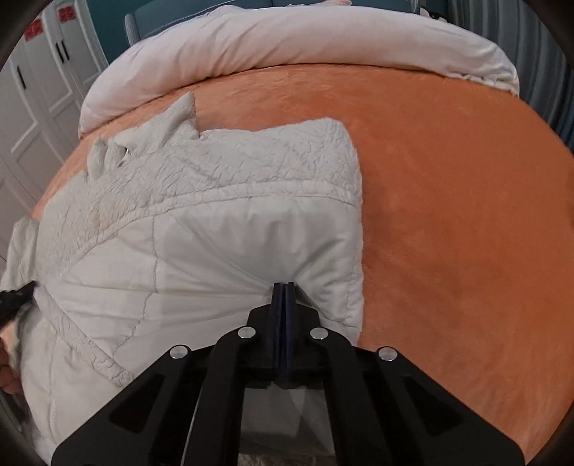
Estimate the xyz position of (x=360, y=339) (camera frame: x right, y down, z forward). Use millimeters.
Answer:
(42, 61, 111)

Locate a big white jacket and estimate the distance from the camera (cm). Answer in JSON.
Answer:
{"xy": [201, 229], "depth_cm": 12.1}

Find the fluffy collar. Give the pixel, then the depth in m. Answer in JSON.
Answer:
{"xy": [169, 122], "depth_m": 0.220}

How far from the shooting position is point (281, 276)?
0.121 m

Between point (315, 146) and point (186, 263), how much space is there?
11.5 centimetres

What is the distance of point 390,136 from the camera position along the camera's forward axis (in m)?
0.209

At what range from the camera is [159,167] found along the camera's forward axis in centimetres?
14.5

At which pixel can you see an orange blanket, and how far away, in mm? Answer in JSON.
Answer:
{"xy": [448, 201], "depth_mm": 152}

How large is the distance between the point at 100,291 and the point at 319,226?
173 millimetres

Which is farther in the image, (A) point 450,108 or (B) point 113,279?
(A) point 450,108

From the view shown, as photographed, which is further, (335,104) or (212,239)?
(335,104)

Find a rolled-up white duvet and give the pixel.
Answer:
(305,39)

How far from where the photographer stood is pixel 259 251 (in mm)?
121

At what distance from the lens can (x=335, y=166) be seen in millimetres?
133

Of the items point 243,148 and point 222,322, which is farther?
point 243,148

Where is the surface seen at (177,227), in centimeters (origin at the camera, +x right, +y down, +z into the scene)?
(-6.5, -0.3, 12.3)

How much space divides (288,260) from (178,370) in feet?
0.261

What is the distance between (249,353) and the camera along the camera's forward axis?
0.234ft

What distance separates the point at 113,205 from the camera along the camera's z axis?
0.471 feet

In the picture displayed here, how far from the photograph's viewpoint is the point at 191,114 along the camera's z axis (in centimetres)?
23.7

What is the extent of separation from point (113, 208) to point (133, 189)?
0.027 m
